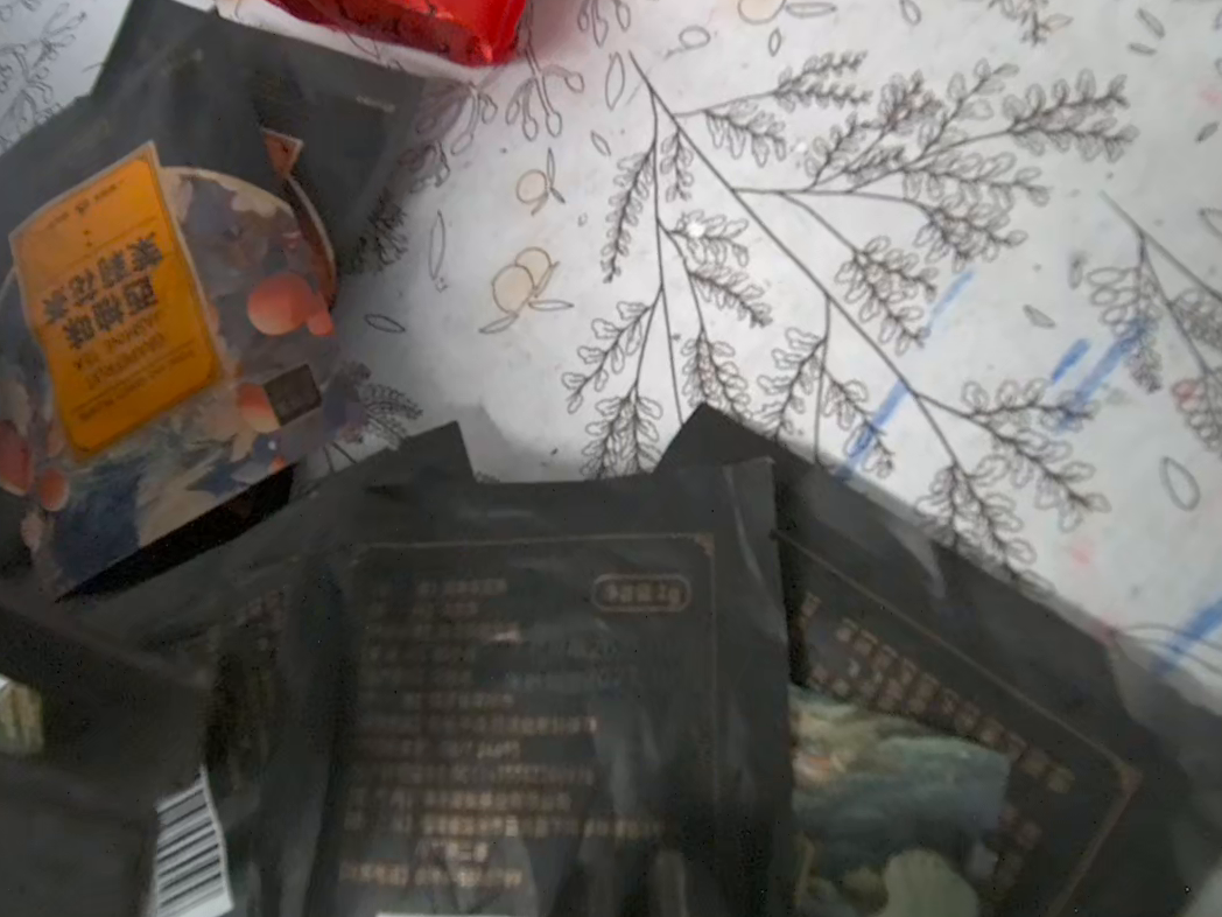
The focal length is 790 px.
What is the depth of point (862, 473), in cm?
12.5
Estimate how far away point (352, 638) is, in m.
0.126
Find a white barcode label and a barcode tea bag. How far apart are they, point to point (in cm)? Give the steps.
White barcode label: pixel (188, 901), depth: about 12.4 cm
Barcode tea bag: pixel (529, 663), depth: about 11.6 cm
Difference in the image plane: about 6.6 cm
Depth difference = 12.4 - 11.6 = 0.8 cm
Total distance = sqrt(difference in the image plane^2 + depth difference^2) = sqrt(6.6^2 + 0.8^2) = 6.6 cm
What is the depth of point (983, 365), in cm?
12.2
